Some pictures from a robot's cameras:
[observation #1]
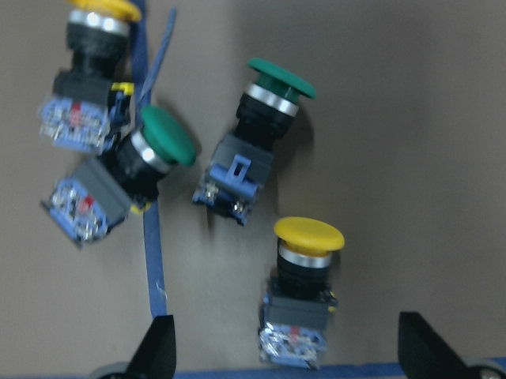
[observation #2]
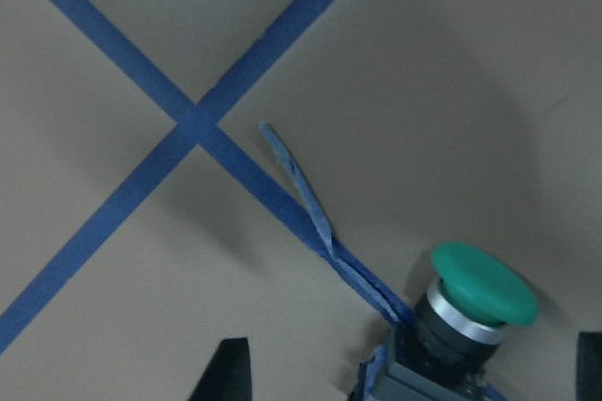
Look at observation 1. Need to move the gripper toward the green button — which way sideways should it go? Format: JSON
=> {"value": "left"}
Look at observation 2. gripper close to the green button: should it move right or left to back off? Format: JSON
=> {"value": "left"}
